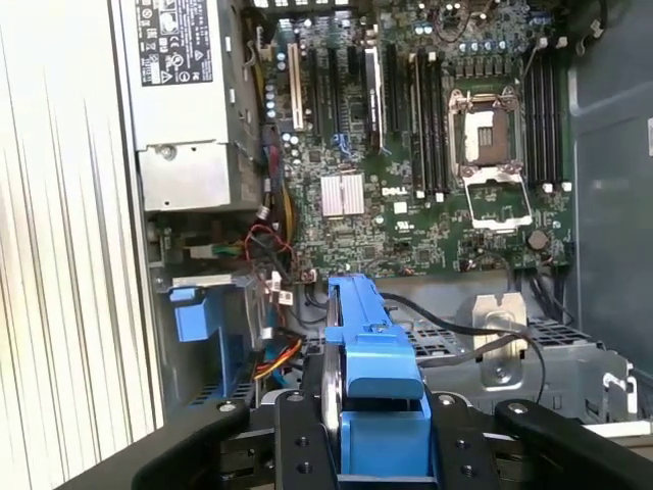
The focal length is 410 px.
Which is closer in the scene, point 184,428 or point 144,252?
point 184,428

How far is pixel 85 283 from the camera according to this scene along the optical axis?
46.6 cm

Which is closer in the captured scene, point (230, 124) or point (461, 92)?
point (230, 124)

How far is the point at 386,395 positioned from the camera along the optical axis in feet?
0.323

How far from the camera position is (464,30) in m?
0.420

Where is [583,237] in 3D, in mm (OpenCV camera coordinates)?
(274, -14, 427)

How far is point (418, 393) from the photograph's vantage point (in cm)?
9.9

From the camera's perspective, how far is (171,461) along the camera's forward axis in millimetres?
86

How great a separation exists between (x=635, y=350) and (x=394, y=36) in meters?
0.381

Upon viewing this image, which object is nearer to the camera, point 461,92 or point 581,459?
point 581,459

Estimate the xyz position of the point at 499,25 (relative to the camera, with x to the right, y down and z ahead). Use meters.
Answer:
(0.183, -0.238, 0.421)

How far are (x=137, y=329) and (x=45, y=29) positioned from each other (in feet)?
1.233

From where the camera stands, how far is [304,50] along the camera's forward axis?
0.418 metres

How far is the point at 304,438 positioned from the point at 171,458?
0.029 meters

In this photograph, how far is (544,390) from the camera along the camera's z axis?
1.195ft

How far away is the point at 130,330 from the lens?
0.959 ft

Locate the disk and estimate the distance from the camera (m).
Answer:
[369,342], 0.109 m

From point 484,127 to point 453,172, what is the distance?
0.057 metres
